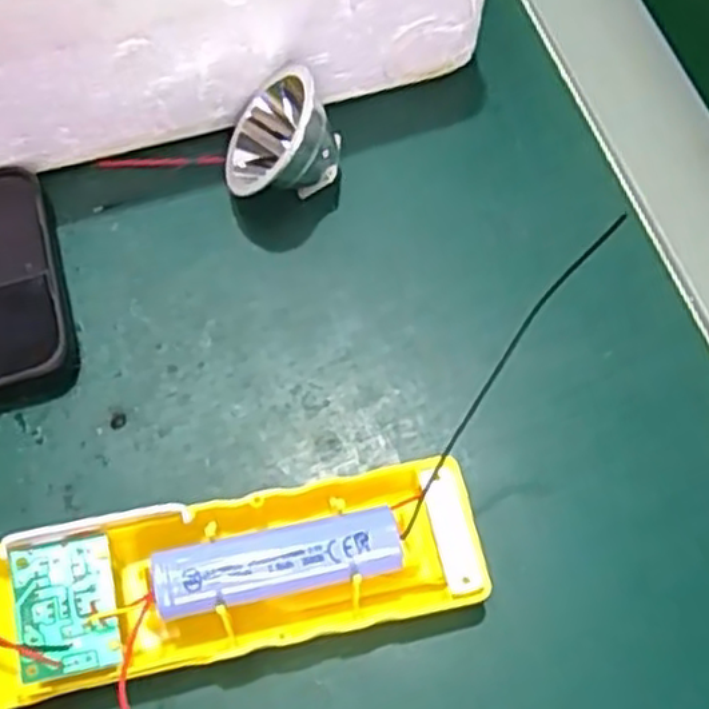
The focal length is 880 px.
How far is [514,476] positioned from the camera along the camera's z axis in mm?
270

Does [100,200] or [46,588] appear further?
[100,200]

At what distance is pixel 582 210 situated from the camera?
0.306 metres

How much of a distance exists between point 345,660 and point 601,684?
2.86 inches

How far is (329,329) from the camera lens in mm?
294

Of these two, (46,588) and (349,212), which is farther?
(349,212)

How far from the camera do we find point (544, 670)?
0.805 feet

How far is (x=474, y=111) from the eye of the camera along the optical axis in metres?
0.325

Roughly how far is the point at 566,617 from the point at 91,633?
133 millimetres

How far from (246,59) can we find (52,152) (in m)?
0.074

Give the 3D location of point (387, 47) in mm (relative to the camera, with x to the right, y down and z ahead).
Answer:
(11, -103, 305)

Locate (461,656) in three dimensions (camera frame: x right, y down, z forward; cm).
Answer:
(3.1, 8.7, 24.9)

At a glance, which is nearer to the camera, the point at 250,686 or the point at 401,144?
the point at 250,686

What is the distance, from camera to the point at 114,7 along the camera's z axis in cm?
25.9

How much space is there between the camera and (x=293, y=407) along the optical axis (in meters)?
0.281

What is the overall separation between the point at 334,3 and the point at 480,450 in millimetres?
146

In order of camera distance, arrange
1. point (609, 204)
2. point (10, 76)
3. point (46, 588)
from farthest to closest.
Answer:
point (609, 204), point (10, 76), point (46, 588)

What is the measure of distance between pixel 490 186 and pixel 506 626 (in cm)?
15.1

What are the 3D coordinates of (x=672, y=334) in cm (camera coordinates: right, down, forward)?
(10.3, -0.6, 28.7)

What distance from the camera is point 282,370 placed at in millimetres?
286

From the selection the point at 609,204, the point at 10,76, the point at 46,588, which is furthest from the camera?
the point at 609,204

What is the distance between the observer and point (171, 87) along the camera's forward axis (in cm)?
29.5
